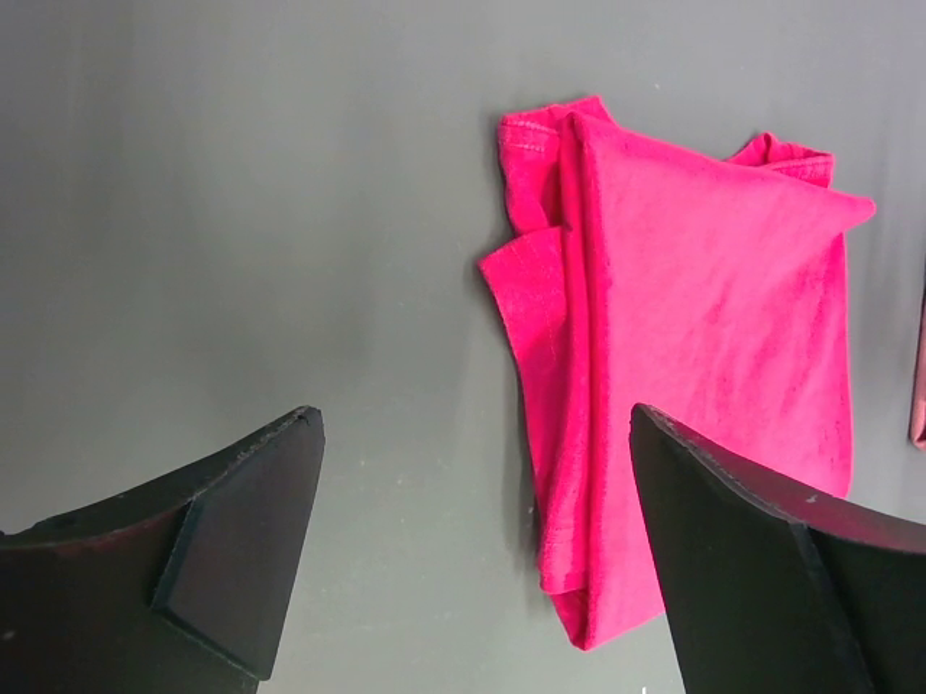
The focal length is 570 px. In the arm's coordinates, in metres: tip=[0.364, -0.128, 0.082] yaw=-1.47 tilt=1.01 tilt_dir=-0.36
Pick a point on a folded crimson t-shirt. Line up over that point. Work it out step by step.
Folded crimson t-shirt: at (695, 318)
Going straight down, the gripper lands at: (371, 400)
Gap right in the image ≈ 0.150 m
Gap up in the image ≈ 0.032 m
Image right, in the arm's axes = (cos(yaw), sin(yaw)) = (cos(-1.47), sin(-1.47)) = (0.101, -0.995)
Image up, in the arm's axes = (-sin(yaw), cos(yaw)) = (0.995, 0.101)
Move = gap right × image right + gap up × image up = 0.150 × (0.101, -0.995) + 0.032 × (0.995, 0.101) = (0.047, -0.146) m
Target = tip + move = (0.364, -0.128) + (0.047, -0.146) = (0.411, -0.274) m
Length of the move = √(0.047² + (-0.146)²) = 0.153 m
Lined up already (within 0.02 m)? 0.153 ≥ 0.02, so no
